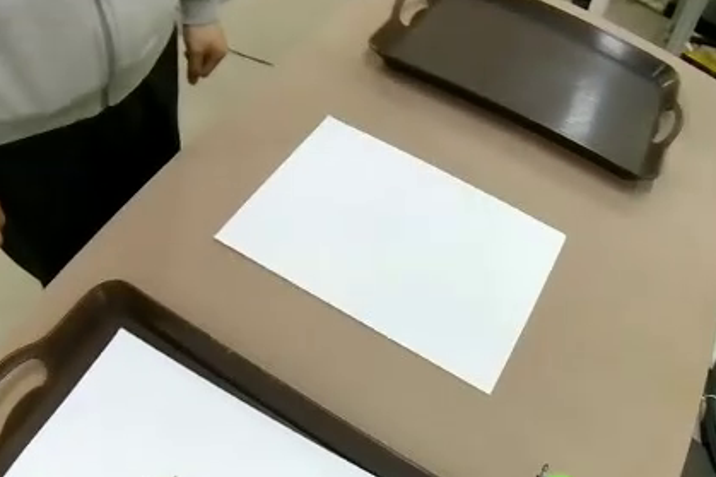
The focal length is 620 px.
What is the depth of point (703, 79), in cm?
83.6
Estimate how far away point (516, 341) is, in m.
0.558
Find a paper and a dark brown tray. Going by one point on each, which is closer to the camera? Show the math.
Paper: at (433, 262), depth ≈ 59.2 cm
Dark brown tray: at (492, 45), depth ≈ 78.1 cm
Comparison: 59.2 < 78.1
Closer to the camera: paper
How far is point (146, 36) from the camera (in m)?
0.602
